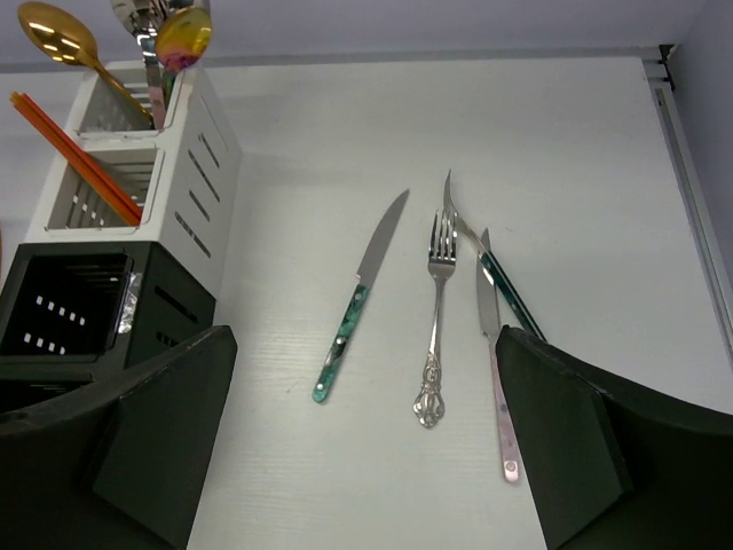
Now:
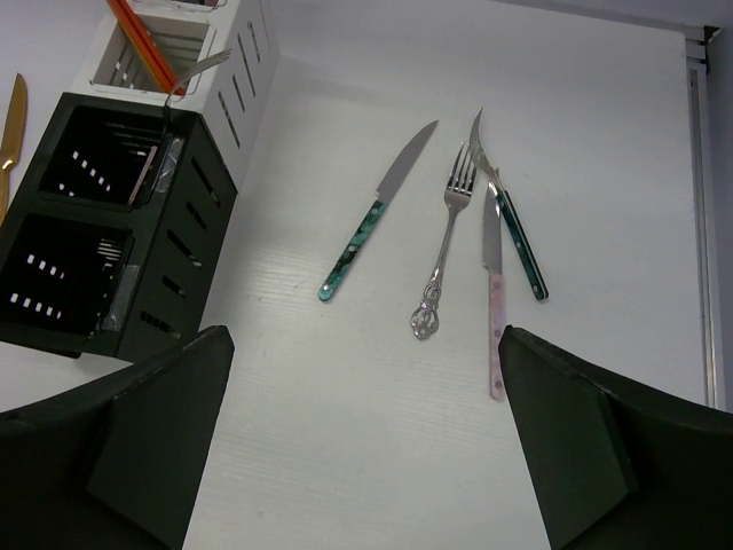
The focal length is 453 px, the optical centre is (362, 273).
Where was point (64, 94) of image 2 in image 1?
[20, 247]
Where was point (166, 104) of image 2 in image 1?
[121, 239]
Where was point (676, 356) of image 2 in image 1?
[709, 400]
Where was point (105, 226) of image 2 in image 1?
[69, 380]
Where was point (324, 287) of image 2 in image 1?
[318, 386]
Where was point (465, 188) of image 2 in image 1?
[448, 255]
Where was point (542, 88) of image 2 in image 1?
[508, 137]
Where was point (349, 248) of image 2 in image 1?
[338, 340]
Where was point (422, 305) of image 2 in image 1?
[423, 389]
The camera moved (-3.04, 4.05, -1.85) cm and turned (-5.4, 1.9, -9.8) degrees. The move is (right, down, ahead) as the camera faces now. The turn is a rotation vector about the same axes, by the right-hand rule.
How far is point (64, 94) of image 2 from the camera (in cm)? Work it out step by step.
Match in image 1: (20, 247)
Lens distortion: small
Corrected for the turn = (20, 247) rotated by (5.4, -1.9, 9.8) degrees = (4, 141)
Shift in x = 4 - 64 = -60 px
Pixels from centre = 4 - 362 = -358 px
Depth = (focal length * move right - pixels from centre * move ahead) / shift = (453 * (-3.04) - (-358) * (-1.85)) / (-60) = (-1377.12 - 662.3) / (-60) = -2039.42 / (-60) = 34.0 cm
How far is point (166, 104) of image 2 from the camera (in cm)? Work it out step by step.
Match in image 1: (121, 239)
Lens distortion: small
Corrected for the turn = (121, 239) rotated by (5.4, -1.9, 9.8) degrees = (111, 151)
Shift in x = 111 - 166 = -55 px
Pixels from centre = 111 - 362 = -251 px
Depth = (focal length * move right - pixels from centre * move ahead) / shift = (453 * (-3.04) - (-251) * (-1.85)) / (-55) = (-1377.12 - 464.35) / (-55) = -1841.47 / (-55) = 33.5 cm
